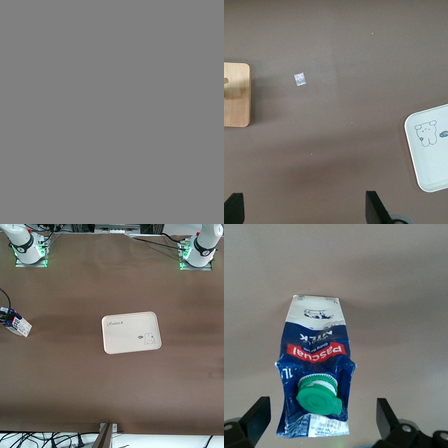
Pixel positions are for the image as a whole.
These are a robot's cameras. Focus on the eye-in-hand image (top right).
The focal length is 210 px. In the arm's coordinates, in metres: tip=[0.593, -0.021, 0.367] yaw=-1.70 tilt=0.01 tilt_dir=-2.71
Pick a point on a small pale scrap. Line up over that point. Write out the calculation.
Small pale scrap: pixel (300, 79)
Where the gripper would land: (314, 128)
Gap right in the image ≈ -0.034 m
Gap up in the image ≈ 0.128 m
Image right, in the arm's axes = (cos(yaw), sin(yaw)) = (cos(-1.70), sin(-1.70)) = (-0.129, -0.992)
Image up, in the arm's axes = (-sin(yaw), cos(yaw)) = (0.992, -0.129)
Move = gap right × image right + gap up × image up = -0.034 × (-0.129, -0.992) + 0.128 × (0.992, -0.129) = (0.131, 0.017) m
New position = tip + move = (0.593, -0.021) + (0.131, 0.017) = (0.724, -0.004) m
Distance to move = √(0.131² + 0.017²) = 0.132 m
Lined up to begin with (within 0.02 m)? 0.132 ≥ 0.02, so no
